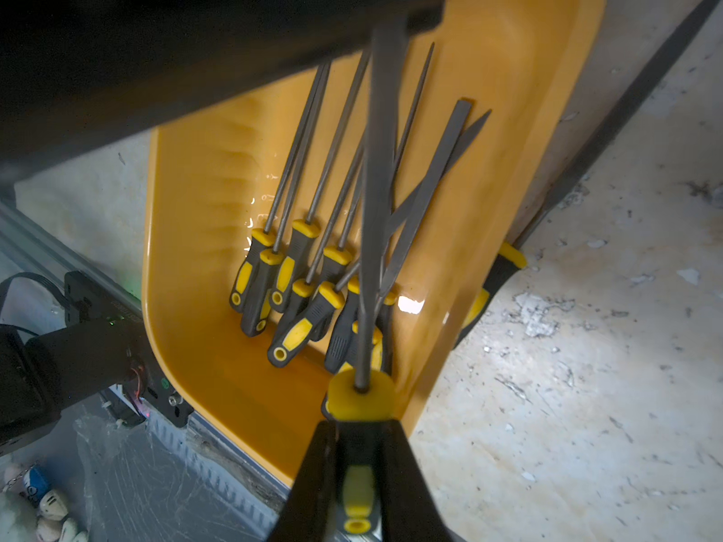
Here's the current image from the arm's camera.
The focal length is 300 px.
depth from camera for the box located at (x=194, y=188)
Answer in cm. 16.3cm
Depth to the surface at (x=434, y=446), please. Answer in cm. 19.5cm
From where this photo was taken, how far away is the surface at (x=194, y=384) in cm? 17.0cm
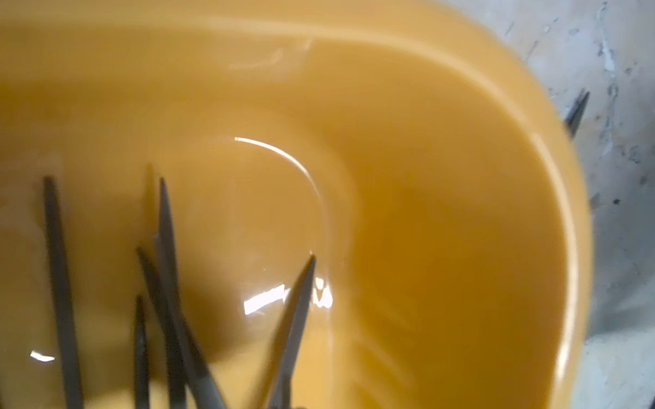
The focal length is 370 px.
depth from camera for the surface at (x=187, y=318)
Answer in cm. 10.3cm
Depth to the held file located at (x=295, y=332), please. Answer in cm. 11.9cm
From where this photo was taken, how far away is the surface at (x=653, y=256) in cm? 20.8cm
